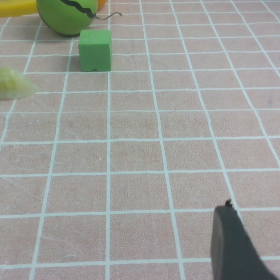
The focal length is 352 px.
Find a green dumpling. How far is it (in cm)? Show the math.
Pixel: (8, 84)
Opposite edges: (11, 99), (12, 69)
Size in the image = sqrt((12 - 11)^2 + (99 - 69)^2) = 30 px
Real size: about 3.2 cm
Depth = focal length * real size / size in the image = 352 * 3.2 / 30 = 37.5 cm
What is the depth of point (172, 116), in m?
0.358
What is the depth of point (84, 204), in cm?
27.6
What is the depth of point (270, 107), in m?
0.366
